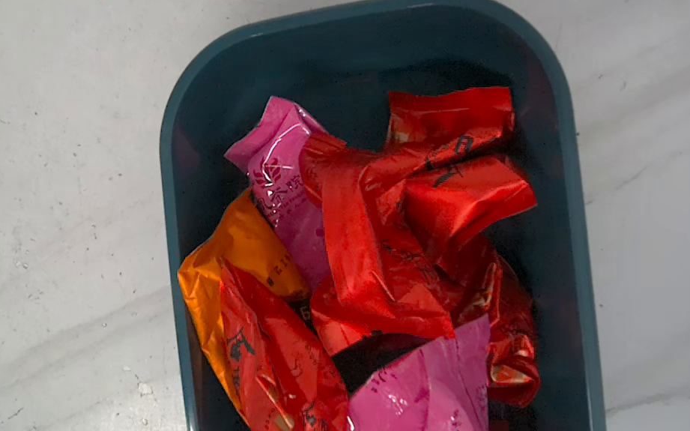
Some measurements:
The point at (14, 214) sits 10.9 inches from the camera.
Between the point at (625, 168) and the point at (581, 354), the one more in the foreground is the point at (581, 354).
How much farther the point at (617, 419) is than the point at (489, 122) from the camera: 1.8 inches.
